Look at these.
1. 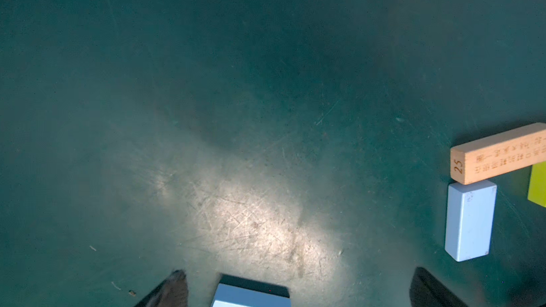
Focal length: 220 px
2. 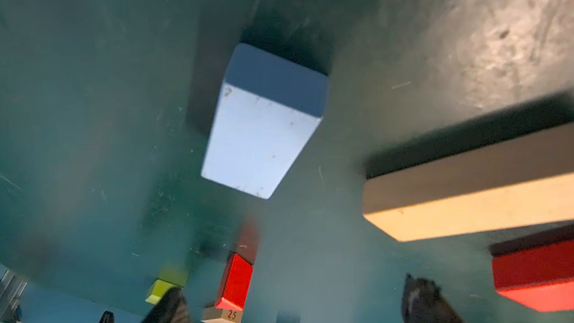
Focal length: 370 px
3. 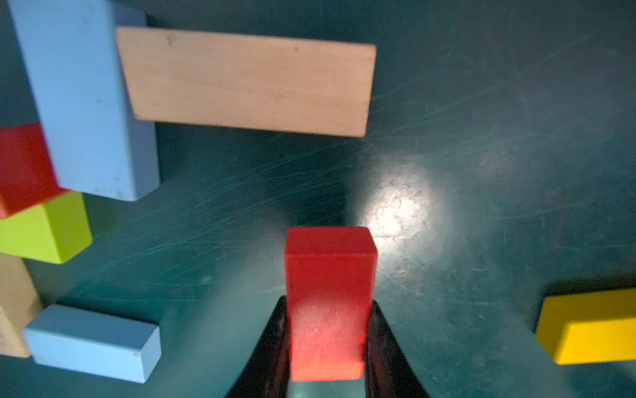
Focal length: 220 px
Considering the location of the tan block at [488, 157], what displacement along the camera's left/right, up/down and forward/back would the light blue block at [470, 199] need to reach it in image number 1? right by 7 mm / up by 30 mm / back by 7 mm
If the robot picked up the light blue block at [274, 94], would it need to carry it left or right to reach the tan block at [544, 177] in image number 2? right
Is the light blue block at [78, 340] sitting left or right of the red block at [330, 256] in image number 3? left
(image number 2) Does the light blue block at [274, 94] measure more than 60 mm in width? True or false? false
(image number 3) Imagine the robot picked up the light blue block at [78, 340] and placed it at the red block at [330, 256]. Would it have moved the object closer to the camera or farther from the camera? closer
